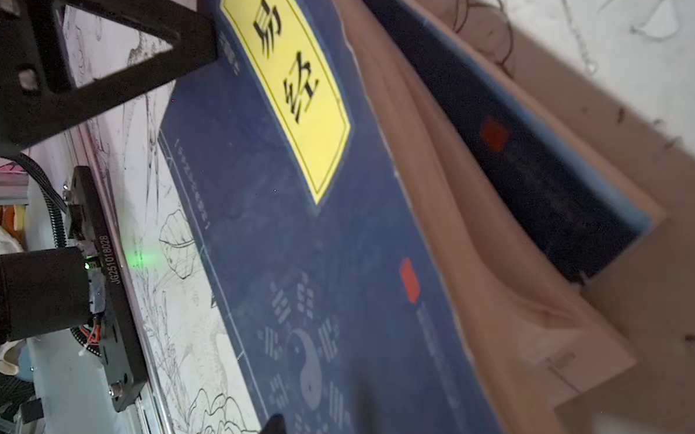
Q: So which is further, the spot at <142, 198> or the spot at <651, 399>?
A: the spot at <142, 198>
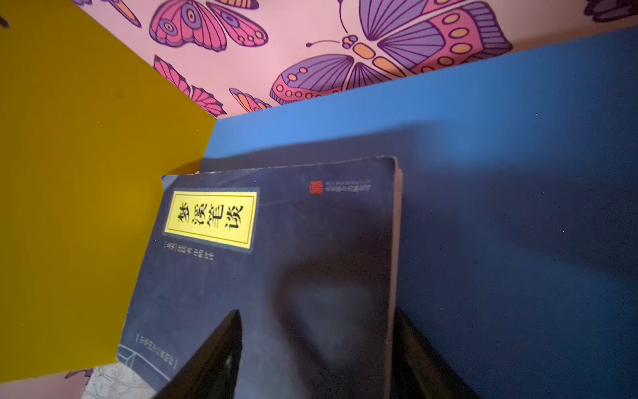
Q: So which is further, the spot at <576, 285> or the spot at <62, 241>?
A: the spot at <62, 241>
